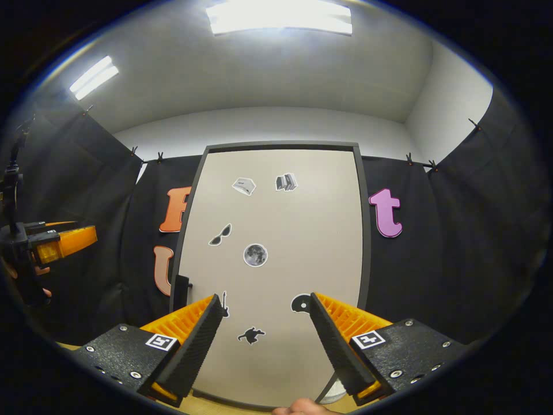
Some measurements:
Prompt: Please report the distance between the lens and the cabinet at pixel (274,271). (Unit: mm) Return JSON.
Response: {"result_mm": 388}

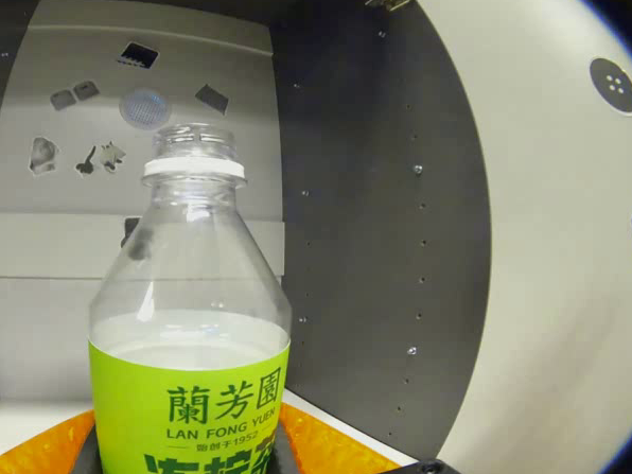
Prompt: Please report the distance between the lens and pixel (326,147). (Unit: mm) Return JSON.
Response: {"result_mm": 358}

